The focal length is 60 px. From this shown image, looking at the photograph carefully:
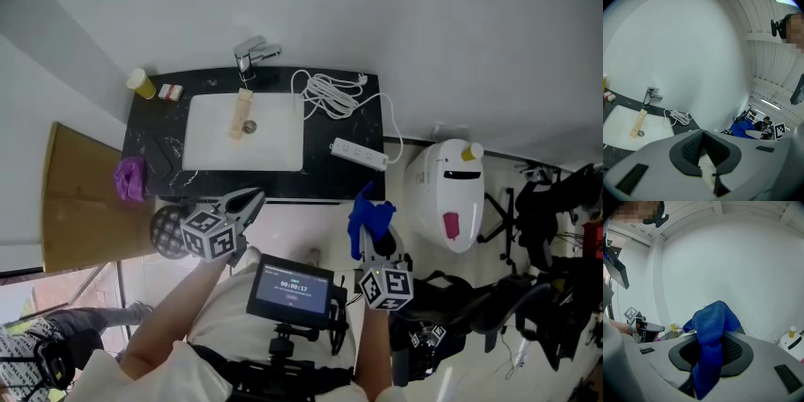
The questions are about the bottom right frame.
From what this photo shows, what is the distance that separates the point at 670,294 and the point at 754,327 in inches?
59.37

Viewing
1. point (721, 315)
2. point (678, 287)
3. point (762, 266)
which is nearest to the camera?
point (721, 315)

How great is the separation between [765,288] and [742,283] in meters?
0.35

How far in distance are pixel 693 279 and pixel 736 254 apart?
0.73 m

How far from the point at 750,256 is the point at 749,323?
3.105 feet

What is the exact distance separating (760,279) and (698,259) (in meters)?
0.94

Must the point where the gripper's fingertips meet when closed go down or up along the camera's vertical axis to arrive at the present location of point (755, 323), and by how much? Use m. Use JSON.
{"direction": "down", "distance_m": 0.243}

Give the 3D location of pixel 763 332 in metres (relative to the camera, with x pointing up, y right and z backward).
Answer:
(-0.464, 0.868, -0.562)

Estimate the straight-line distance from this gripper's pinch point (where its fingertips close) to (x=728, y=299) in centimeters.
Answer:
69.5

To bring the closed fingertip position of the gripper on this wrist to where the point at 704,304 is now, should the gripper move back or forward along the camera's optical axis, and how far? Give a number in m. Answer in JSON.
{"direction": "forward", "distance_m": 0.734}

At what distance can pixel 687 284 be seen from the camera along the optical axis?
91.8cm

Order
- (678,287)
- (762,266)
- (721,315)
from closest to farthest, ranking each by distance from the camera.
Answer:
(721,315) < (762,266) < (678,287)

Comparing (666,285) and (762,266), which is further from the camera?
(666,285)

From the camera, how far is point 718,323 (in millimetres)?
85

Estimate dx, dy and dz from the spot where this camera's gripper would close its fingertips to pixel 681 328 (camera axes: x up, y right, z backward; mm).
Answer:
(-442, -427, -957)

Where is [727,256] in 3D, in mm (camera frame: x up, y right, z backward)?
(630, 319, -662)

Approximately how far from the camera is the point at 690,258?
858 millimetres

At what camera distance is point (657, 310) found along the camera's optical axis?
1003 mm

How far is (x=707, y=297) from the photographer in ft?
2.68

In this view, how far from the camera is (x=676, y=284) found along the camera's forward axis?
1002 mm

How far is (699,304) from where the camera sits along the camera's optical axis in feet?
2.85

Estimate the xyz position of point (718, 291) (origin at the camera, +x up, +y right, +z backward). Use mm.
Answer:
(132, 191, -759)

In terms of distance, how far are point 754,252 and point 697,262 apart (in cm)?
87.0

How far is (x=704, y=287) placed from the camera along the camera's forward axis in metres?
0.82

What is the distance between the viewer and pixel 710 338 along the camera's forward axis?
7.2 centimetres

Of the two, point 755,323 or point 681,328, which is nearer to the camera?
point 755,323

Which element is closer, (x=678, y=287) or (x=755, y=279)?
(x=755, y=279)
